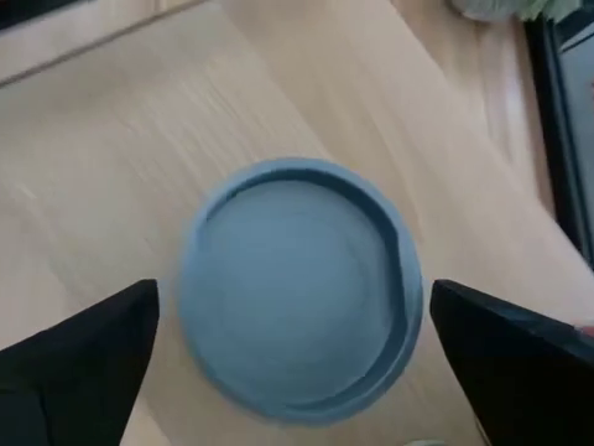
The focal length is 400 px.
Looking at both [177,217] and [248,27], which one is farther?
[248,27]

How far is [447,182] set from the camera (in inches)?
7.59

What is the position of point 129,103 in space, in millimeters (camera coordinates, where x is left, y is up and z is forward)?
(67, 47, 153)

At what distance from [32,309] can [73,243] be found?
0.516 ft

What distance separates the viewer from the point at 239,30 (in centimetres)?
17.7

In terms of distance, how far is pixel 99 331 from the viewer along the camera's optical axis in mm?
71

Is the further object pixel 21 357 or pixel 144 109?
pixel 144 109

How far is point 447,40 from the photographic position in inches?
16.70

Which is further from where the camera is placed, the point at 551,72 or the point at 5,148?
the point at 551,72

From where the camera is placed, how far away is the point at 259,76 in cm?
17.5

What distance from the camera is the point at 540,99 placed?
441mm

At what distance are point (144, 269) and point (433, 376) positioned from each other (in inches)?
4.81

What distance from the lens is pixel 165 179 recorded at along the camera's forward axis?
0.496ft

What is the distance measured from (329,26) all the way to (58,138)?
0.432ft

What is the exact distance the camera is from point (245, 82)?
17.2cm

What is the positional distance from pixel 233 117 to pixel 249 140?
1.2 cm

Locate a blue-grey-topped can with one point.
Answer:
[297, 297]

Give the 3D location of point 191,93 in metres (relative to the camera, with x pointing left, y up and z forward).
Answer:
(0.044, 0.054, 0.163)
